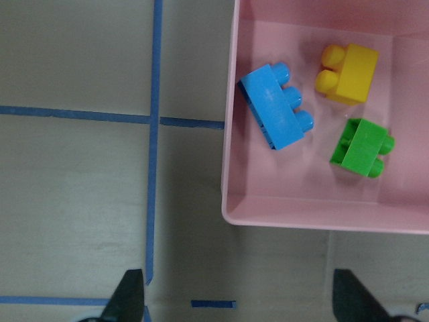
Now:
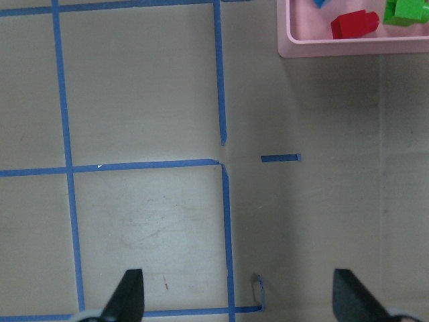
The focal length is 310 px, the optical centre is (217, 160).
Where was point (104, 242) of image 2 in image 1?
out of view
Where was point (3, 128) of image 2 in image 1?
out of view
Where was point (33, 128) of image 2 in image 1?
out of view
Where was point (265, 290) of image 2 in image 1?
out of view
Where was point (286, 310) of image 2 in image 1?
out of view
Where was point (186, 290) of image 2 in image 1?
out of view
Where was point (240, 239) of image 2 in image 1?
out of view
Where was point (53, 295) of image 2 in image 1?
out of view
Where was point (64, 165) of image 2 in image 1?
out of view
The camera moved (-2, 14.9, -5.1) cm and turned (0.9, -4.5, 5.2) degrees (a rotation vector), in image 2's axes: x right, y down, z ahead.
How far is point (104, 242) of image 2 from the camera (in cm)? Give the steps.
Match in image 1: out of view, so can't triangulate
Estimated depth ≈ 49.4 cm
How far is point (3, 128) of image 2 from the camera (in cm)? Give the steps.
Match in image 1: out of view, so can't triangulate
Estimated depth ≈ 48.0 cm
